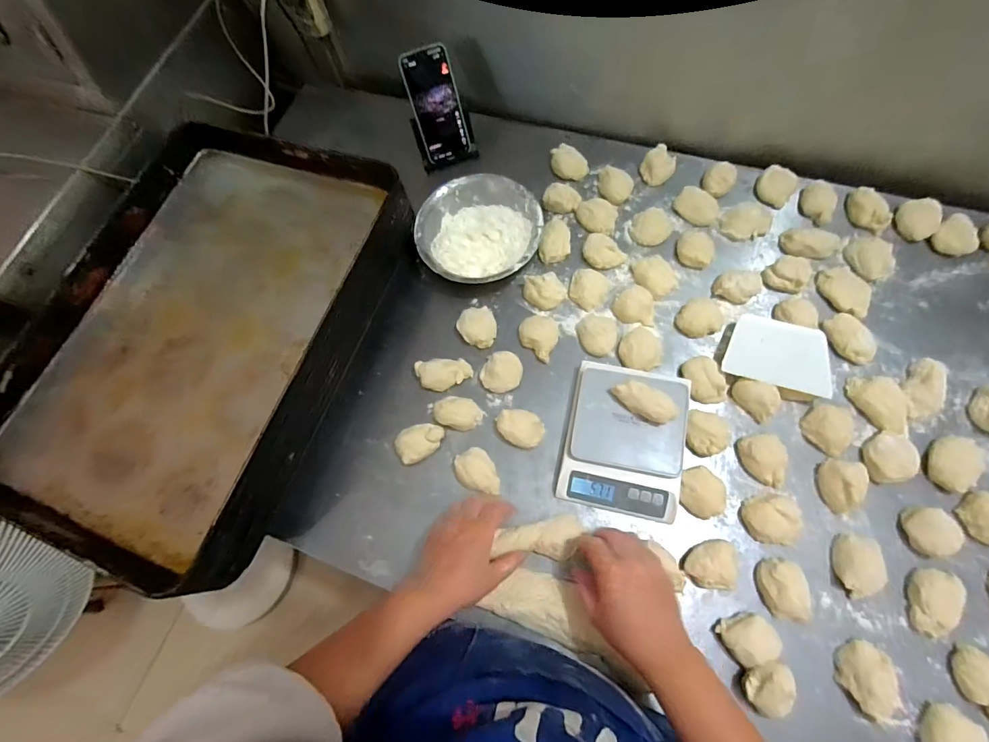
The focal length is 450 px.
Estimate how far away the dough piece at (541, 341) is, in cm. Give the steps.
Edges: (542, 315), (542, 362)
True span ≈ 6.8 cm
Apparent span = 362 - 315 = 47 px
Distance = focal length × true span / apparent span = 450 × 6.8 / 47 = 65.1 cm
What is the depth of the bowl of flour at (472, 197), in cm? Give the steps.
Edges: (413, 228), (543, 228)
True span ≈ 20.4 cm
Apparent span = 543 - 413 = 130 px
Distance = focal length × true span / apparent span = 450 × 20.4 / 130 = 70.6 cm
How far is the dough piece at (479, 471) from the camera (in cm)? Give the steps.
Edges: (476, 447), (477, 491)
True span ≈ 5.9 cm
Apparent span = √((477 - 476)² + (491 - 447)²) = 44 px
Distance = focal length × true span / apparent span = 450 × 5.9 / 44 = 60.3 cm
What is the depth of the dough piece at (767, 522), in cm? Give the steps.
Edges: (739, 518), (802, 518)
True span ≈ 7.6 cm
Apparent span = 802 - 739 = 63 px
Distance = focal length × true span / apparent span = 450 × 7.6 / 63 = 54.3 cm
